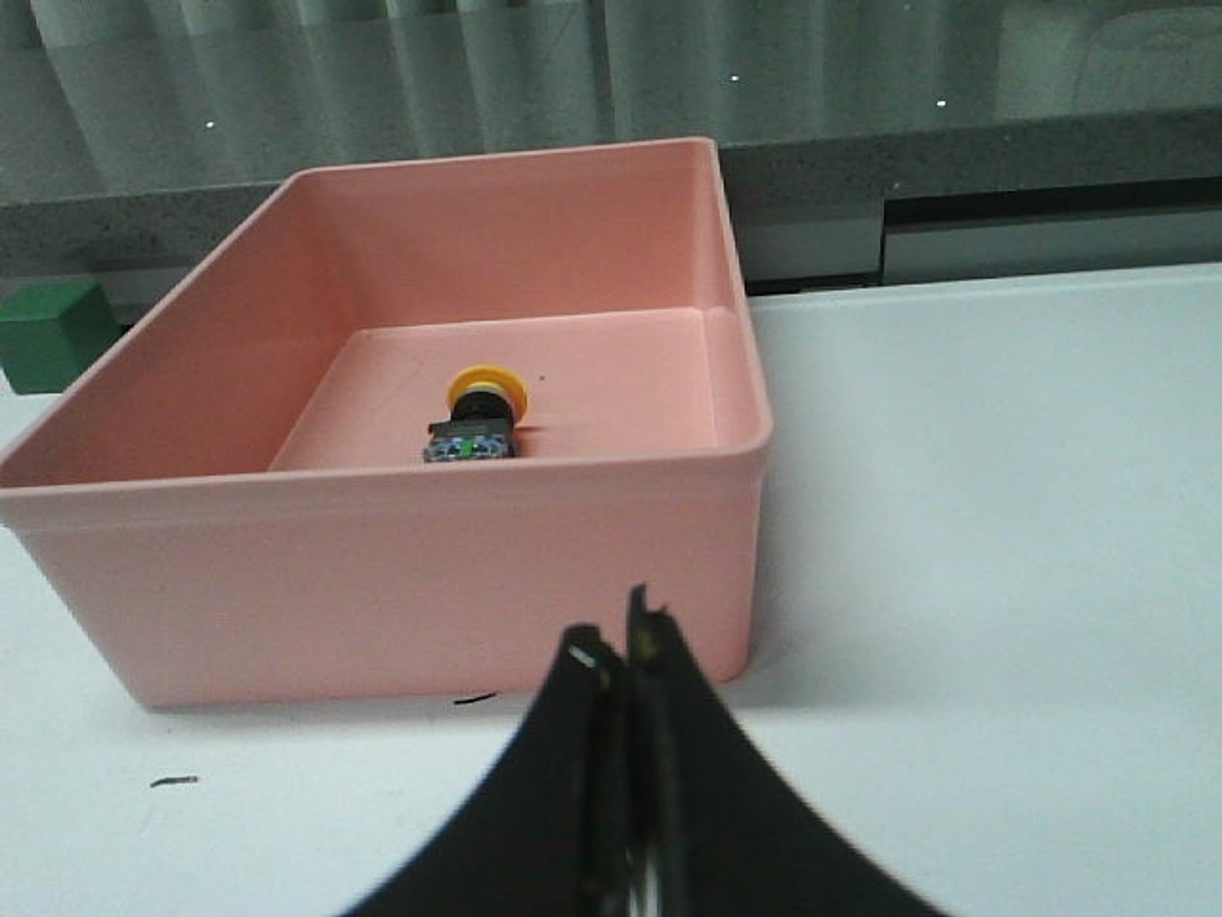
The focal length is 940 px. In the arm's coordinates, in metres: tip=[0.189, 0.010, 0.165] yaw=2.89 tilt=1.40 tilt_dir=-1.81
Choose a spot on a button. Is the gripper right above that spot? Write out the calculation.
Button: pixel (474, 419)
Going straight down, the gripper lands: below the image
Error right in the image ≈ -0.077 m
Error up in the image ≈ 0.285 m
Image right, in the arm's axes = (cos(yaw), sin(yaw)) = (cos(2.89), sin(2.89)) = (-0.969, 0.249)
Image up, in the arm's axes = (-sin(yaw), cos(yaw)) = (-0.249, -0.969)
Move = error right × image right + error up × image up = -0.077 × (-0.969, 0.249) + 0.285 × (-0.249, -0.969) = (0.004, -0.295) m
Target = tip + move = (0.189, 0.010) + (0.004, -0.295) = (0.193, -0.285) m
Length of the move = √(0.004² + (-0.295)²) = 0.295 m
Lined up (within 0.02 m)? 0.295 ≥ 0.02, so no
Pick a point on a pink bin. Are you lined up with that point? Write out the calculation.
Pink bin: pixel (382, 554)
Going straight down, the gripper lands: below the image
Error right in the image ≈ -0.081 m
Error up in the image ≈ 0.143 m
Image right, in the arm's axes = (cos(yaw), sin(yaw)) = (cos(2.89), sin(2.89)) = (-0.969, 0.249)
Image up, in the arm's axes = (-sin(yaw), cos(yaw)) = (-0.249, -0.969)
Move = error right × image right + error up × image up = -0.081 × (-0.969, 0.249) + 0.143 × (-0.249, -0.969) = (0.043, -0.159) m
Target = tip + move = (0.189, 0.010) + (0.043, -0.159) = (0.232, -0.149) m
Length of the move = √(0.043² + (-0.159)²) = 0.165 m
Lined up (within 0.02 m)? 0.165 ≥ 0.02, so no
